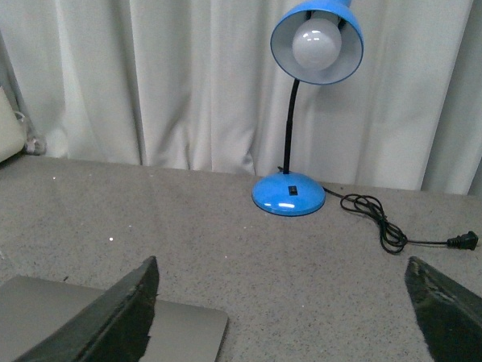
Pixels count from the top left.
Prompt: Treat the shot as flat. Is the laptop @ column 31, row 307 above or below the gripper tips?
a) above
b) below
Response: b

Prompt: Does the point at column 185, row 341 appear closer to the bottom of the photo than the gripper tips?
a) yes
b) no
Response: a

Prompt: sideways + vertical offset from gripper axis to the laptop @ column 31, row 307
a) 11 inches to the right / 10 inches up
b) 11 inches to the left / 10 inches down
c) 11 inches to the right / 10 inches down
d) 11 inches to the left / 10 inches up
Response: b

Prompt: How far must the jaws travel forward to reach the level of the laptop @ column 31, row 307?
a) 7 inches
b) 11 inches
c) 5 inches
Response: a

